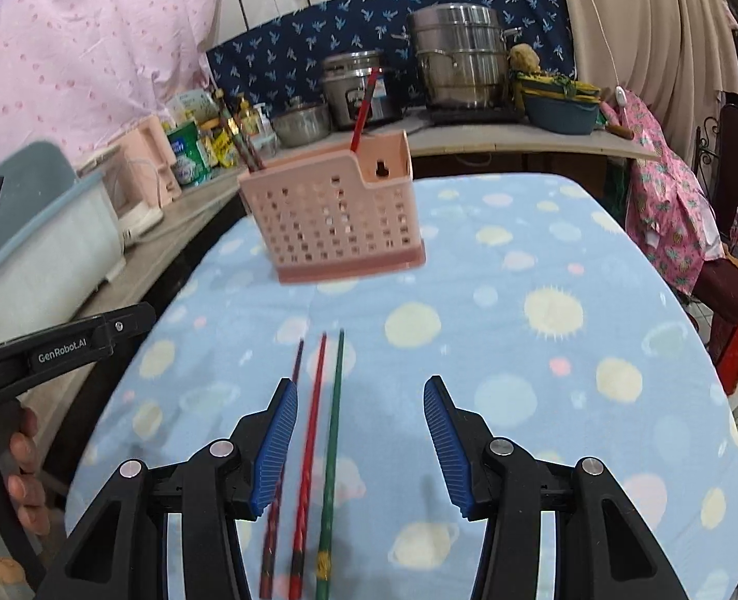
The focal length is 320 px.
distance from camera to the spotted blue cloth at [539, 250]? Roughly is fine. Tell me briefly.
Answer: Maybe 34 cm.
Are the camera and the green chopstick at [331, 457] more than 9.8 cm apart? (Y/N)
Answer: Y
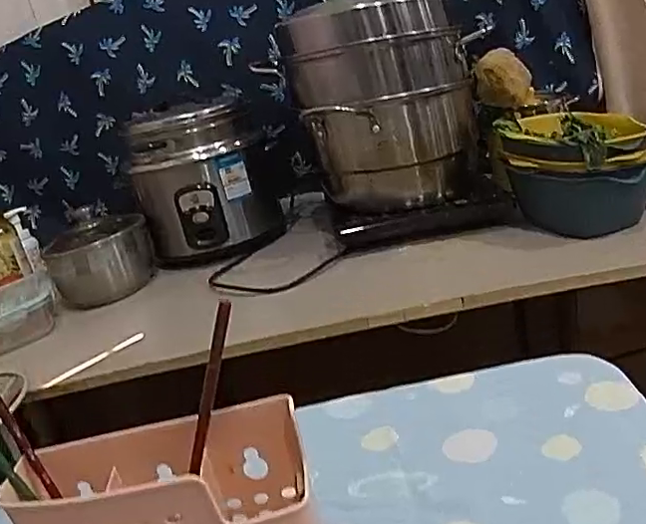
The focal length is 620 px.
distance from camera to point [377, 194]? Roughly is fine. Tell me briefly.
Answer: Maybe 93 cm.
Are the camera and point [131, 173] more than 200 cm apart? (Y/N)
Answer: N
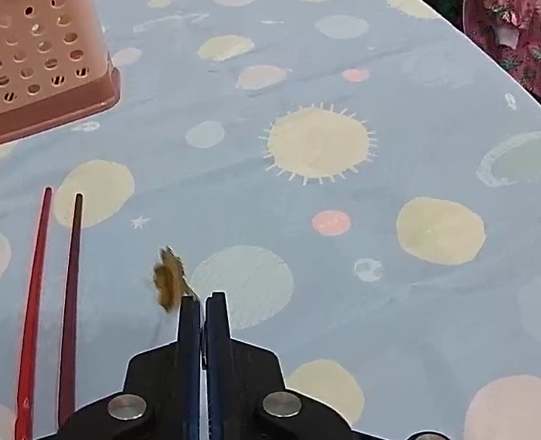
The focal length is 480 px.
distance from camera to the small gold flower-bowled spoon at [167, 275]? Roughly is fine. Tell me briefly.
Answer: Maybe 23 cm.
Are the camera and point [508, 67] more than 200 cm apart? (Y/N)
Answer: N
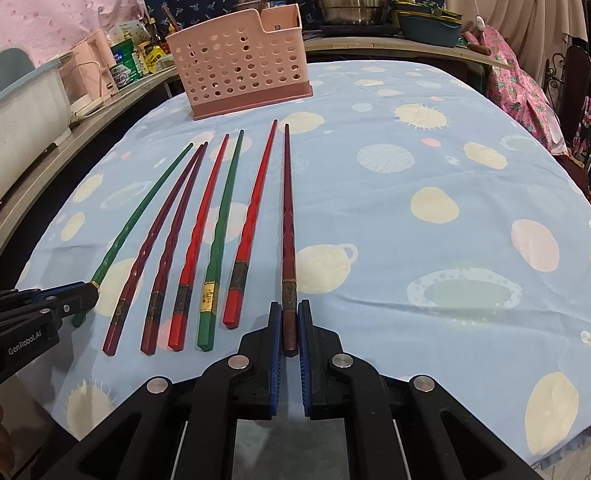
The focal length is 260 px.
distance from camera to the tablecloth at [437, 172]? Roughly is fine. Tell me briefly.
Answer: Maybe 18 cm.
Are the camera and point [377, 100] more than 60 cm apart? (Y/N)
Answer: N
